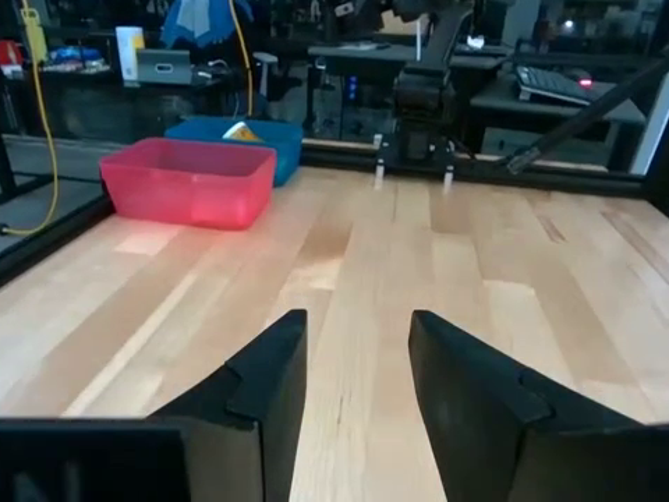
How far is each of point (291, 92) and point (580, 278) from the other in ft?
10.241

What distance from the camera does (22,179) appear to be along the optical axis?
2.767 m

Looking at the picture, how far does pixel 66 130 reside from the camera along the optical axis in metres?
3.308

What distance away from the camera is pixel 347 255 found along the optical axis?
0.487 metres

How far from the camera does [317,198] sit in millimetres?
625

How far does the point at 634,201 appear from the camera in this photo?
0.723 metres

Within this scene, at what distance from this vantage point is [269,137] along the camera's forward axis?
706 mm

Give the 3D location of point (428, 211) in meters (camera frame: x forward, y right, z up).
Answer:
(0.616, 0.126, 0.054)

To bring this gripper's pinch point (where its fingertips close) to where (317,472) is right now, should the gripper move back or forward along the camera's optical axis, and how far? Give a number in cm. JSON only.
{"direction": "forward", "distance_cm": 14.1}

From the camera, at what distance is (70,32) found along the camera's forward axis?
106.56 inches

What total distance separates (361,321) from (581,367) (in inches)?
6.90

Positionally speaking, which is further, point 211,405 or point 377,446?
point 377,446

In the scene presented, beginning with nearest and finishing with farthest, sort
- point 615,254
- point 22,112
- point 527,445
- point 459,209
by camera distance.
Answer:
1. point 527,445
2. point 615,254
3. point 459,209
4. point 22,112

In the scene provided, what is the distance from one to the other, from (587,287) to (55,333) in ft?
1.627

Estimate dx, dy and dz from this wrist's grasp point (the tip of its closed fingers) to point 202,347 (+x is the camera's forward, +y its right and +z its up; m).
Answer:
(0.227, -0.106, -0.053)

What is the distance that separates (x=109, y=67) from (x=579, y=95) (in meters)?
1.961

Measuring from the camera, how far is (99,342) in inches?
13.18

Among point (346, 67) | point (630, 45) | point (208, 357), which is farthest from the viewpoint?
point (630, 45)

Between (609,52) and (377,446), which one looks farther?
(609,52)

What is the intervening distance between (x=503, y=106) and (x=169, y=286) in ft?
3.172

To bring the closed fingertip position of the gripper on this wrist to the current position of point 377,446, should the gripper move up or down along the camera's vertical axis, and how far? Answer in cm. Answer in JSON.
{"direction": "down", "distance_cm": 9.7}

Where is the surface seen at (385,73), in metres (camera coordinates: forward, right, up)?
(1.175, 0.130, 0.460)

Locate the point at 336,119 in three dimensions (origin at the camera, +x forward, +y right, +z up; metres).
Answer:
(3.370, 0.010, 0.979)

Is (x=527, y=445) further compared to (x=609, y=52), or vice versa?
(x=609, y=52)

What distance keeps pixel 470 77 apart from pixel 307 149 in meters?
0.605

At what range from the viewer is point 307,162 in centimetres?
75.2

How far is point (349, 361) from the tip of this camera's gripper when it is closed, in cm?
23.6
